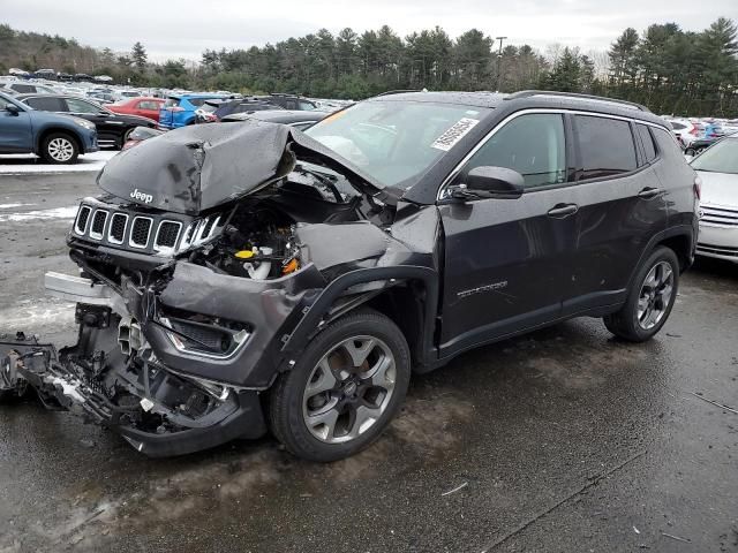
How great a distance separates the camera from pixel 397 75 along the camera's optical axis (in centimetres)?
6994

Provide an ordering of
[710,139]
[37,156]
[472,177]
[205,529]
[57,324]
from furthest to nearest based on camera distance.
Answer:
[710,139]
[37,156]
[57,324]
[472,177]
[205,529]

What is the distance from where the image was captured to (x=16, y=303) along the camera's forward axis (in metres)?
4.97

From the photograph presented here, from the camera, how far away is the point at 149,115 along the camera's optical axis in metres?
20.9

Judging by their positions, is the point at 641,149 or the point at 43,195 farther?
the point at 43,195

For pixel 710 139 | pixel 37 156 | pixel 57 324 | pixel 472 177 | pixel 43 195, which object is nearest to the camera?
pixel 472 177

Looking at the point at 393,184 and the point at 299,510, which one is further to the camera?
the point at 393,184

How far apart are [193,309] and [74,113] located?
52.3 ft

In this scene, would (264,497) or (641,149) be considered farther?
(641,149)

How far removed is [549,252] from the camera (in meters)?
3.87

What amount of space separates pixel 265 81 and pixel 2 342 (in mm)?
73028

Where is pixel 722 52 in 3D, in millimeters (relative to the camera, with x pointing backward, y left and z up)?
(-55250, -31876, 20228)

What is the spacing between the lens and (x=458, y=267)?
3.37 meters

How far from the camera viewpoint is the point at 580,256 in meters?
4.11

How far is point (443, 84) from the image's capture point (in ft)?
198

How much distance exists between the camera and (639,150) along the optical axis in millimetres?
4660

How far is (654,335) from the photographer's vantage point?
5.32 m

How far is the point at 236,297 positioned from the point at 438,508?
1.37 metres

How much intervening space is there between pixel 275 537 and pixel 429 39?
232 feet

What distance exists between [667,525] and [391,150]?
2530 millimetres

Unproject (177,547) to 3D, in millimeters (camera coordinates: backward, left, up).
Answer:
(-2514, 788, -1114)

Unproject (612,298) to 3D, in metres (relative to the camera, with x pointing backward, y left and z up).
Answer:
(-4.57, -1.82, -0.17)

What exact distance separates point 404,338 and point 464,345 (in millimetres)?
536
